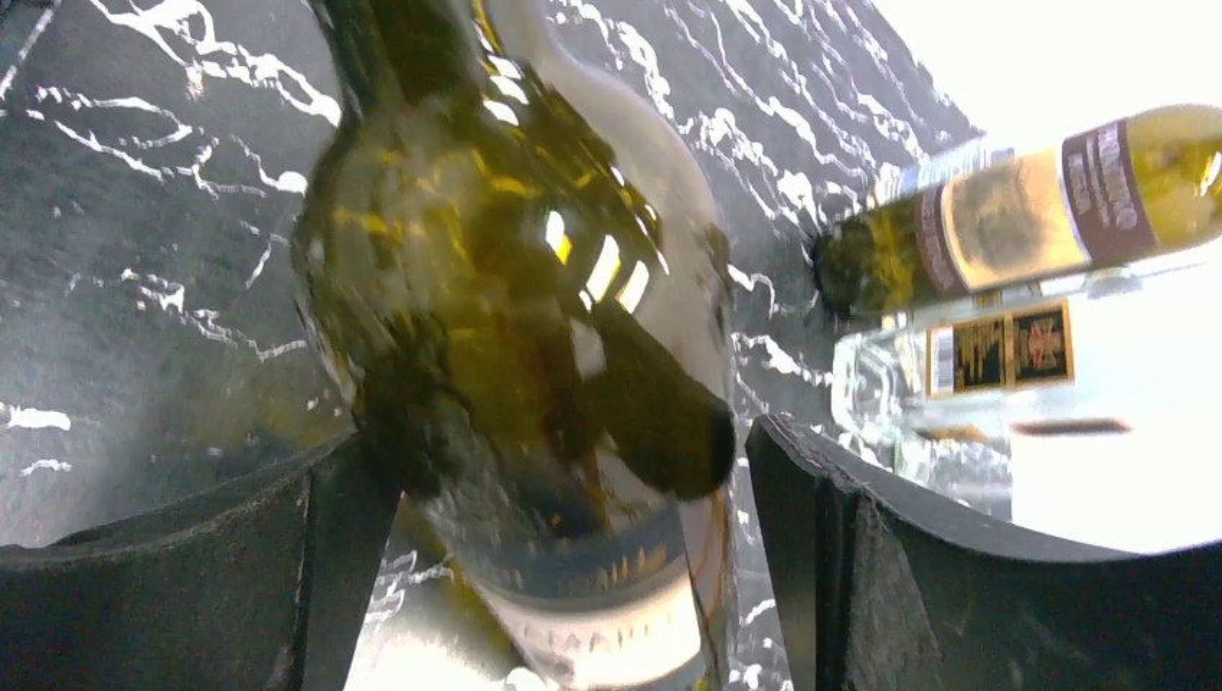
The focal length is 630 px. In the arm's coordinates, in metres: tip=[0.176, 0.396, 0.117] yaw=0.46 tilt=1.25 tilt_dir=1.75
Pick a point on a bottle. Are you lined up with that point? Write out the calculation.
Bottle: pixel (1101, 202)
Going straight down, the gripper lands at: (410, 461)
Offset right in the image: about 0.260 m
Offset up in the image: about 0.122 m
Image right, in the arm's axes = (cos(yaw), sin(yaw)) = (cos(0.46), sin(0.46)) = (0.896, 0.444)
Image up, in the arm's axes = (-sin(yaw), cos(yaw)) = (-0.444, 0.896)
Move = offset right * image right + offset up * image up = 0.260 * (0.896, 0.444) + 0.122 * (-0.444, 0.896) = (0.179, 0.225) m
Goal = tip + move = (0.176, 0.396) + (0.179, 0.225) = (0.355, 0.621) m
Length of the move = sqrt(0.179^2 + 0.225^2) = 0.288 m
Lined up (within 0.02 m)? 0.288 >= 0.02, so no
